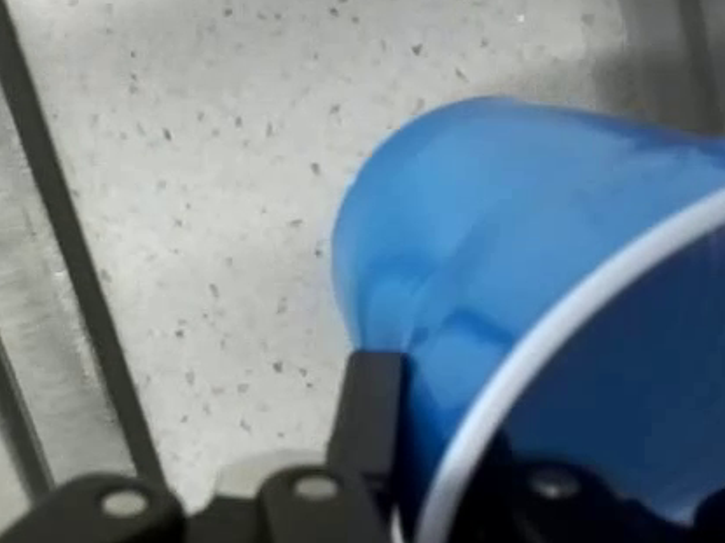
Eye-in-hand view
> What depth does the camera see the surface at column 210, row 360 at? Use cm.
32.8
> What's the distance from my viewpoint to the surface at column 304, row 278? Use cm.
32.2
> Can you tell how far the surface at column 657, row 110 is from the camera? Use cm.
31.6
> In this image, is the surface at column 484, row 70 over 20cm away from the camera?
yes
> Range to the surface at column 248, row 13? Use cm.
29.3
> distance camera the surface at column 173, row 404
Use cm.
33.1
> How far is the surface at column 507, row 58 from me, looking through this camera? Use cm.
30.7
